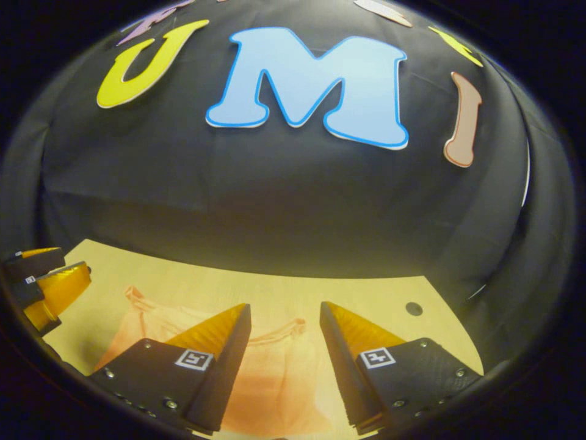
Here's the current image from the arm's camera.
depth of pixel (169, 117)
~25.5 cm.
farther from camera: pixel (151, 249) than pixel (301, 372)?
Yes.
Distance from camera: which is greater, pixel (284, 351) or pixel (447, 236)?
Pixel (447, 236).
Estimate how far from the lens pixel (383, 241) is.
~42.2 cm.
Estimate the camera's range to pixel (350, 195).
~35.5 cm.
